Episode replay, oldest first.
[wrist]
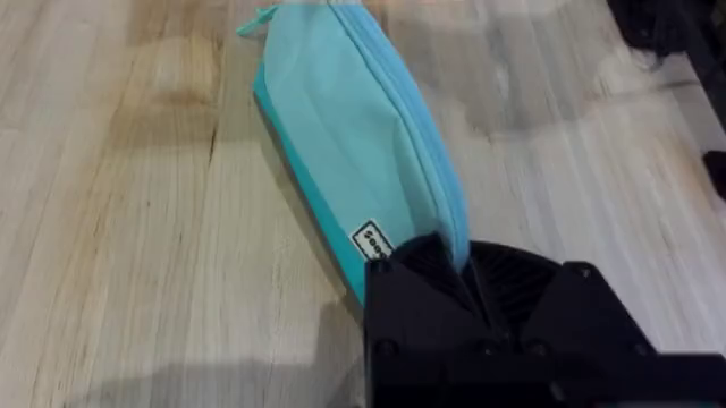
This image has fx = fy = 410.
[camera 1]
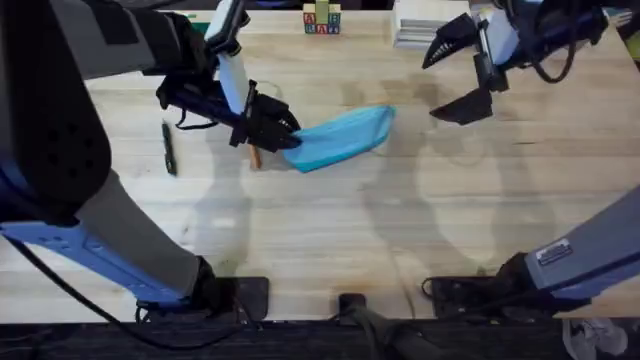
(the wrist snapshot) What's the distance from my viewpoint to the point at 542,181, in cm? About 32.0 cm from the camera.
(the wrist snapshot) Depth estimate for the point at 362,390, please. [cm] Roughly 23.3 cm from the viewpoint.
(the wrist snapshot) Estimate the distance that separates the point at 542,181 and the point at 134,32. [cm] About 33.2 cm apart.
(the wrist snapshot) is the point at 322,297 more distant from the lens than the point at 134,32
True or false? False.
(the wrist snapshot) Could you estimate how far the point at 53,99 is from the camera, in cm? It's roughly 27.8 cm from the lens.
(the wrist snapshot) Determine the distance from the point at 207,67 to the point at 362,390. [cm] About 25.1 cm, straight-line.
